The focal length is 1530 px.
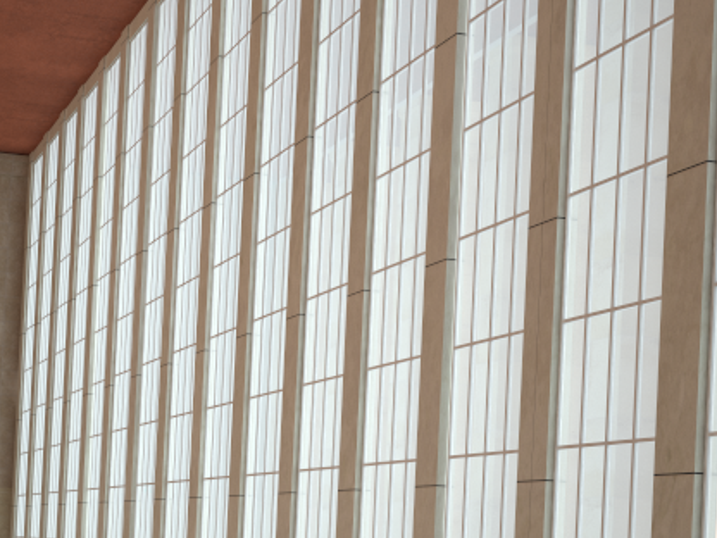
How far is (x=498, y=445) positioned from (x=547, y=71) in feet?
17.0

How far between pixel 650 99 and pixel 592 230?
185 centimetres

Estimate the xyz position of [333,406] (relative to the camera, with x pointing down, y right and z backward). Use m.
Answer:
(2.52, -0.45, -28.40)

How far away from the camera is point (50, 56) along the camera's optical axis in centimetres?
5025

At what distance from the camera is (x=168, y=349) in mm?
39365

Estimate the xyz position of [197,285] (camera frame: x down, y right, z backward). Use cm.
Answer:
(38, -396, -3785)

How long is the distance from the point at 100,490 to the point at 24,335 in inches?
674

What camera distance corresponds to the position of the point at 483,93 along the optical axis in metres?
24.0

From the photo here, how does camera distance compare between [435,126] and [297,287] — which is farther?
[297,287]

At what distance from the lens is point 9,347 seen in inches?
2419

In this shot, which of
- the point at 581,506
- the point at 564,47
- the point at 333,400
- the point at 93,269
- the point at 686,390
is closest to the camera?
the point at 686,390

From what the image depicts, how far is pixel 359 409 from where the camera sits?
2686 cm

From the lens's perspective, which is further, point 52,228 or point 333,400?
point 52,228

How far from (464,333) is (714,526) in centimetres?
706

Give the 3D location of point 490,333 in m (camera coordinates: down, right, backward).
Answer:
(0.96, 1.91, -22.79)

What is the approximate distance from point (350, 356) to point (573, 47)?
7.93 m

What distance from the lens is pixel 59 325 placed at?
5449 centimetres

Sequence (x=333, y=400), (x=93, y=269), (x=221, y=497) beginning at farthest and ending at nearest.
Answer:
(x=93, y=269)
(x=221, y=497)
(x=333, y=400)

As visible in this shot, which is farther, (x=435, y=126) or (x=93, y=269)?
(x=93, y=269)

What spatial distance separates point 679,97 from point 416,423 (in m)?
7.99

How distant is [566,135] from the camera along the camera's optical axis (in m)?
21.4

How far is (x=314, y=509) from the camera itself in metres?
28.7

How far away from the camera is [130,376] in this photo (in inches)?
1718
